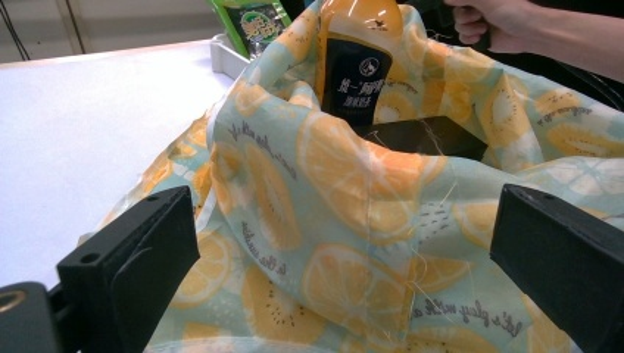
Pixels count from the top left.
measured depth of point (167,119): 31.6 cm
closer: point (492,155) or point (542,296): Point (542,296)
nearer the camera, point (396,112) or point (321,15): Point (321,15)
farther of point (386,27) and point (333,130): Point (386,27)
point (167,119) → point (321,15) length: 19.5 cm
est. distance point (396,112) to point (492,155): 7.9 cm
